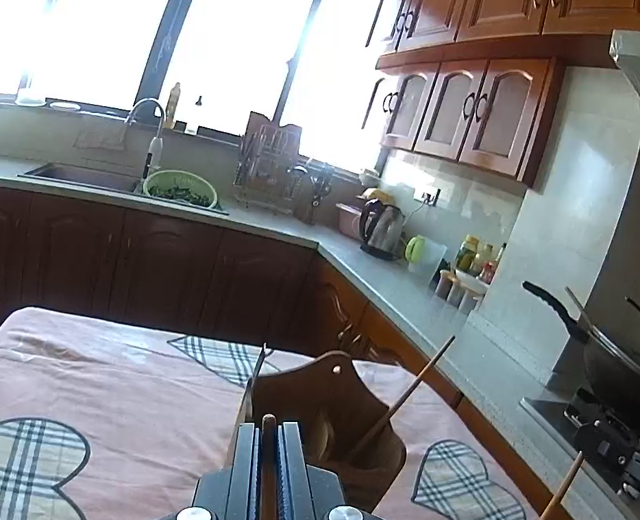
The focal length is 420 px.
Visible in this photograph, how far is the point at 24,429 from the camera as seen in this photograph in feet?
1.138

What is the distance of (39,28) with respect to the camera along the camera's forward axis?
155.6cm

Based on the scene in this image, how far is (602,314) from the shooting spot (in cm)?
92.9

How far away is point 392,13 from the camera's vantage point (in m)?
1.821

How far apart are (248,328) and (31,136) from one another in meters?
1.370

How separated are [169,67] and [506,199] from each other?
5.471ft

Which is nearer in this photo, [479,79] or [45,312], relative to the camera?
[45,312]

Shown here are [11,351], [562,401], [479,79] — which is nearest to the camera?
[11,351]

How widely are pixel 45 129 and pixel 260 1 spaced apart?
1263 mm

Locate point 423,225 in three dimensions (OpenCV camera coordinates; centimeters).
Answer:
(50.2, -17.5, 202.2)

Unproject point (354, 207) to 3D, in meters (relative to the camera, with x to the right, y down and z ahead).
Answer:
(0.176, -0.263, 2.123)

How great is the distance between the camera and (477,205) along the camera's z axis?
1709 millimetres

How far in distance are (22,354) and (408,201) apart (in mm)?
1986

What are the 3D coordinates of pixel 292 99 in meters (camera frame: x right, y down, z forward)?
(-0.129, -0.878, 2.190)

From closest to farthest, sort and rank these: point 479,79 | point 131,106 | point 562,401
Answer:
point 562,401
point 479,79
point 131,106

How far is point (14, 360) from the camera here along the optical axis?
0.444 meters

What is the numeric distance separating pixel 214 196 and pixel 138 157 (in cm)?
45.8

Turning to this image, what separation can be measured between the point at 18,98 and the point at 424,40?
1.828 meters

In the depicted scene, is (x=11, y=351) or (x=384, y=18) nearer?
(x=11, y=351)

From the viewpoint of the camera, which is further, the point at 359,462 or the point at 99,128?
the point at 99,128

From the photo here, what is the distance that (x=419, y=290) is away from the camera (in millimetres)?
1464

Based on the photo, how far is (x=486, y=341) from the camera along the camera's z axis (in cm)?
114.6

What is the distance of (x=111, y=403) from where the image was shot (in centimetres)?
44.9
